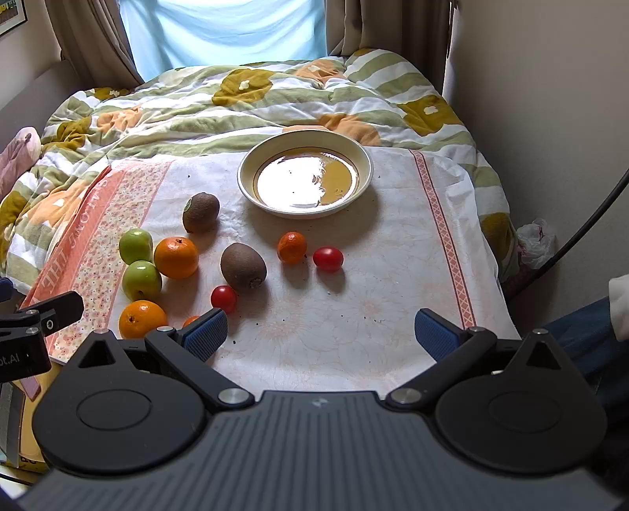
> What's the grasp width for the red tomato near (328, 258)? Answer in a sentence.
The red tomato near (328, 258) measures 3.6 cm across.
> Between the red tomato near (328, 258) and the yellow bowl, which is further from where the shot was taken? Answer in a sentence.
Between the yellow bowl and the red tomato near (328, 258), the one lying at greater depth is the yellow bowl.
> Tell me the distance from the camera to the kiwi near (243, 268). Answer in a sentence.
From where the picture was taken, the kiwi near (243, 268) is about 31.4 cm away.
